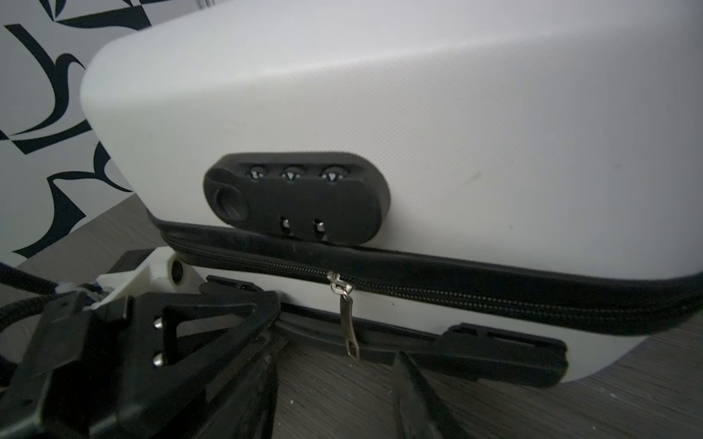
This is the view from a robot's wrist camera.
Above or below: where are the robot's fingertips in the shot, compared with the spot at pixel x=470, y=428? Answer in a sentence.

In the shot, the robot's fingertips are above the spot at pixel x=470, y=428.

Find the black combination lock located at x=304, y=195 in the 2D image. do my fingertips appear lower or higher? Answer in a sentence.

In the 2D image, the fingertips appear lower than the black combination lock located at x=304, y=195.

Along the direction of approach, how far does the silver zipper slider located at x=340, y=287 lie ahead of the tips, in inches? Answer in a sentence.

Depth-wise, along the approach, the silver zipper slider located at x=340, y=287 lies in front of the fingers by 1.4 in.

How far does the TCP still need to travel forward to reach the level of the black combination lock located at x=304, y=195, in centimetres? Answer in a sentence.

The black combination lock located at x=304, y=195 lies ahead of the gripper tips, along the gripper axis, by 2.5 cm.

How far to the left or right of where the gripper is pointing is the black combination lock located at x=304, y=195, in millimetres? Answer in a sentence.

Laterally, the black combination lock located at x=304, y=195 lies away from the gripper tips by 11 mm to the left.

